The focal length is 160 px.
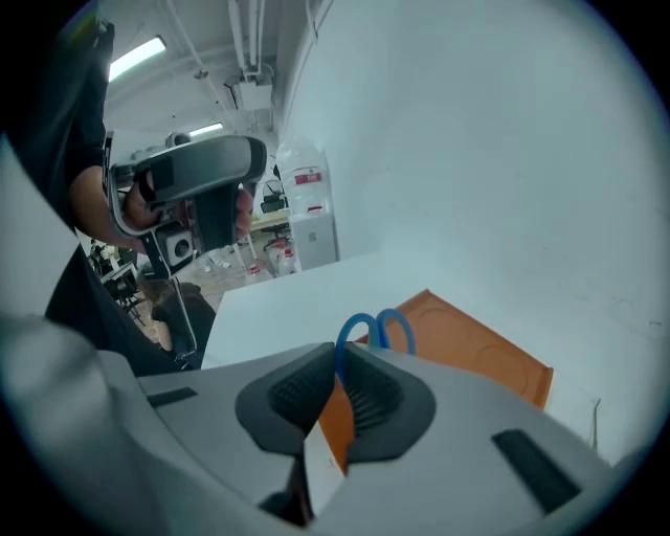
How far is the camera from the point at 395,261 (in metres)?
0.525

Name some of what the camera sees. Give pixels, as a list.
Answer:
- orange box (476, 362)

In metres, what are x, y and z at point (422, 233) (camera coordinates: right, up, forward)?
(0.240, 0.087, 0.408)

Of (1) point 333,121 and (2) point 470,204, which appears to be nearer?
(2) point 470,204

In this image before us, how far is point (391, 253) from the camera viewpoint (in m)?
0.569

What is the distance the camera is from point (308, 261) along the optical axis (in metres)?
1.070

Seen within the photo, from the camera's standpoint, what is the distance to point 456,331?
18.3 centimetres

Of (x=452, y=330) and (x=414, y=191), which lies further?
(x=414, y=191)

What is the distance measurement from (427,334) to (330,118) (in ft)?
3.392

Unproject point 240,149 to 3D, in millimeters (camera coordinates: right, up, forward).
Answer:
(-55, 66, 70)

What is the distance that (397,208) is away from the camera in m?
0.475

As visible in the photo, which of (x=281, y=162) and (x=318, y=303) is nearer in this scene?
(x=318, y=303)

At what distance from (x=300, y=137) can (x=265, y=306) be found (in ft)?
3.294

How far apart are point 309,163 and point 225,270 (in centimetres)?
230.6

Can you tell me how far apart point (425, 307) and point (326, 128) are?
105.4cm

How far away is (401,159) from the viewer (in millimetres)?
391

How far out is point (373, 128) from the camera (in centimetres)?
44.1

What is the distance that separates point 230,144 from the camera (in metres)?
0.065
